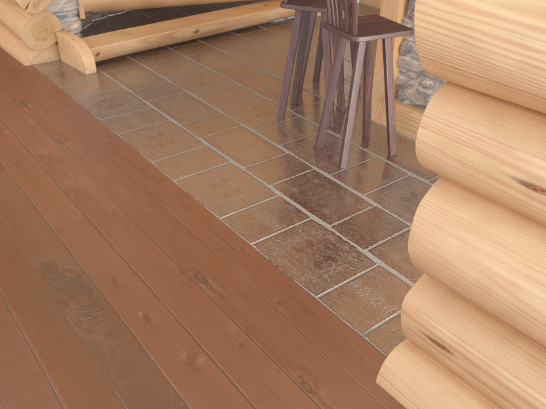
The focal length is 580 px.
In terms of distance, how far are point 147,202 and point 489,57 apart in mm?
2317

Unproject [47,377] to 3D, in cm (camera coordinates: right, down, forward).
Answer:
(-88, 68, 231)

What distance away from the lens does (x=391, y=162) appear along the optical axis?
150 inches

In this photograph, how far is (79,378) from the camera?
2301mm

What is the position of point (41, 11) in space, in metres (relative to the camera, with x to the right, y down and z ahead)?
(-2.03, -1.69, 5.12)

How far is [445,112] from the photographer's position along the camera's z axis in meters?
1.74

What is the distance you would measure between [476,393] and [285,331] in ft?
2.69

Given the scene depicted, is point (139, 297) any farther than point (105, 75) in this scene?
No

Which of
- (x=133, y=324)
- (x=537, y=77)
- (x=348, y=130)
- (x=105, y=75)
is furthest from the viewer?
(x=105, y=75)

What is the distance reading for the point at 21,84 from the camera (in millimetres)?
4933

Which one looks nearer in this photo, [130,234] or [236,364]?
[236,364]

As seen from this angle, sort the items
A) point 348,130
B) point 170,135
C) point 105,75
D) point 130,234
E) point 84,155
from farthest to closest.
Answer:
point 105,75 > point 170,135 > point 84,155 > point 348,130 > point 130,234

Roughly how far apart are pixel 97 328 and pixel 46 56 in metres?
3.70

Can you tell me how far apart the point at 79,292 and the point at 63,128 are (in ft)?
6.14

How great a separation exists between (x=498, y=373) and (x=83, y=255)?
2.02 m

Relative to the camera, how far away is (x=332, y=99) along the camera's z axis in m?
3.78

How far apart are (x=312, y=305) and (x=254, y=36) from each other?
4201 millimetres

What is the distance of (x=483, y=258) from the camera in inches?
68.5

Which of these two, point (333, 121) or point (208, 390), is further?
point (333, 121)

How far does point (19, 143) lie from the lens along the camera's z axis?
13.2ft

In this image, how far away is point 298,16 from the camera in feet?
13.1

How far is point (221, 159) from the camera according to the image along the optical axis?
3833mm

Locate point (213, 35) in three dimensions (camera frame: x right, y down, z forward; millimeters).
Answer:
(-631, -1799, 6182)
